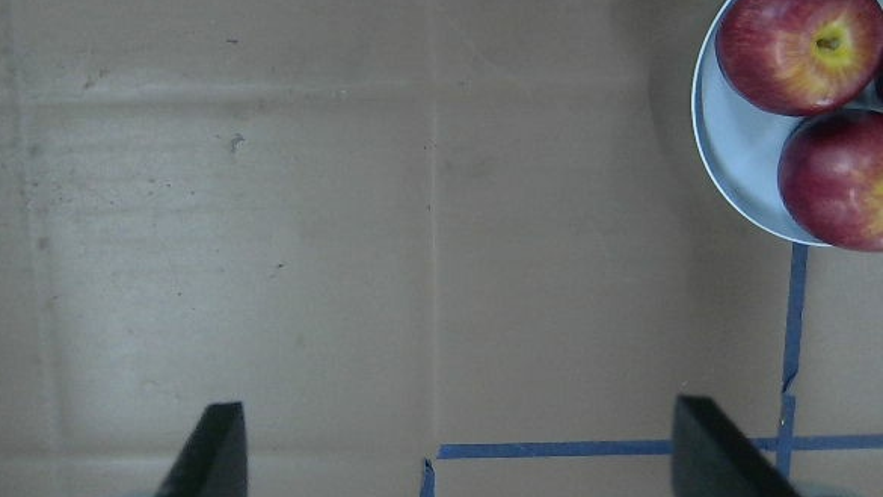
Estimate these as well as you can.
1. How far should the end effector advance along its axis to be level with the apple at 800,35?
21 centimeters
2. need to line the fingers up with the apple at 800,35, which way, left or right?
right
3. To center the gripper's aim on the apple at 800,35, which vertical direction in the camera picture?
up
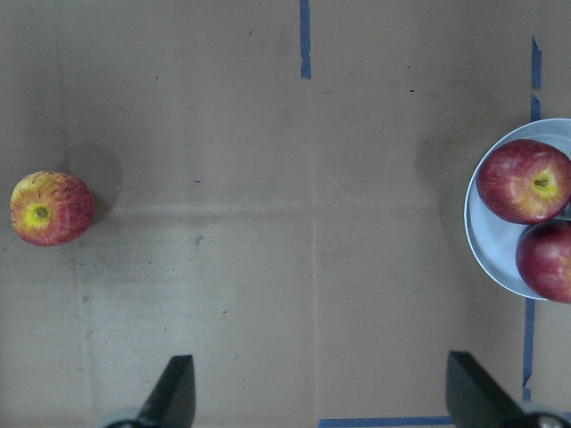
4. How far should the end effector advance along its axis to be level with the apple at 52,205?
22 centimeters
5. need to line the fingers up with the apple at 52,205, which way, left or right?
left
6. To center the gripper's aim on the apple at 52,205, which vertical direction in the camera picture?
up
